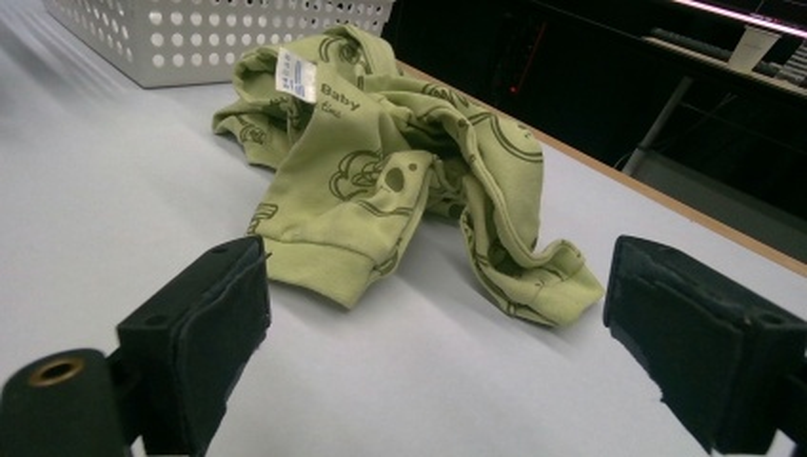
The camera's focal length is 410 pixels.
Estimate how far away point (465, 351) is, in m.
0.193
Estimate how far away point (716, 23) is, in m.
1.273
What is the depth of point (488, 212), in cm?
21.1
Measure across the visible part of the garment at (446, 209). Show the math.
True size ≈ 26.1 cm
Edges: (220, 112), (589, 271)
Size in the image = √((589 - 220)² + (271 - 112)²) = 402 px
